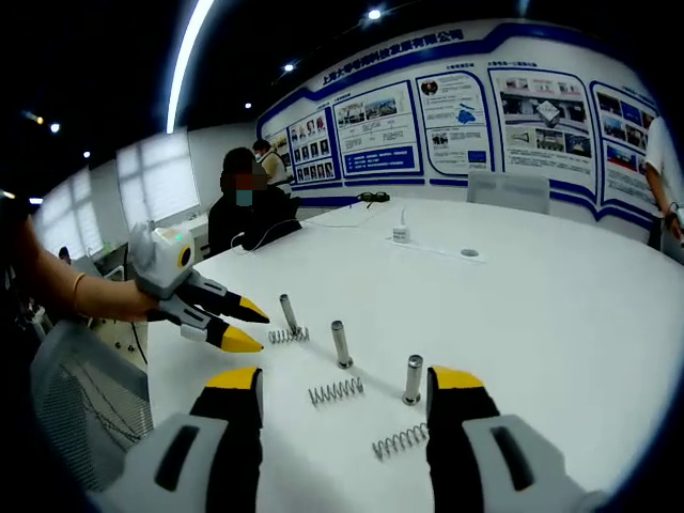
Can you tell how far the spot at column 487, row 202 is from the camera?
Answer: It's about 89.2cm away.
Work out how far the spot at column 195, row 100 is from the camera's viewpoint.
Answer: I'd estimate 248.2cm.
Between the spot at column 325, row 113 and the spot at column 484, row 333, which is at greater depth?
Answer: The spot at column 325, row 113 is the farther one.
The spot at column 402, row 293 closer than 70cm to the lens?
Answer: Yes.
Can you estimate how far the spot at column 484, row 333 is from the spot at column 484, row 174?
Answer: I get 97.2cm.
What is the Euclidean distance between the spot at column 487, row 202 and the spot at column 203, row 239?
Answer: Close to 312.0cm.
